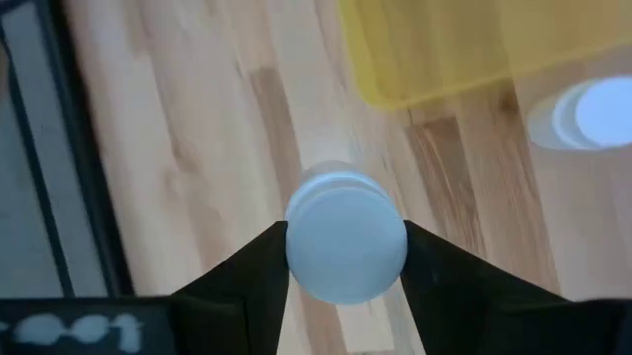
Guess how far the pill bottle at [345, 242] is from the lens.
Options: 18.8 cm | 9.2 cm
9.2 cm
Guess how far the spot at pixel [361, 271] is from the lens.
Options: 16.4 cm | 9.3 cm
9.3 cm
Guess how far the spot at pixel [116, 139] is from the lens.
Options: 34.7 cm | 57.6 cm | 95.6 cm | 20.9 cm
34.7 cm
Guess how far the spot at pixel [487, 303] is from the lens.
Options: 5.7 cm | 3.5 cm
5.7 cm
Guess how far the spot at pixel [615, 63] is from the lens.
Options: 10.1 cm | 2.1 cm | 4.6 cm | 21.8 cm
21.8 cm
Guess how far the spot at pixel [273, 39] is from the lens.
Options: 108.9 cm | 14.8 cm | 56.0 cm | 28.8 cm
28.8 cm
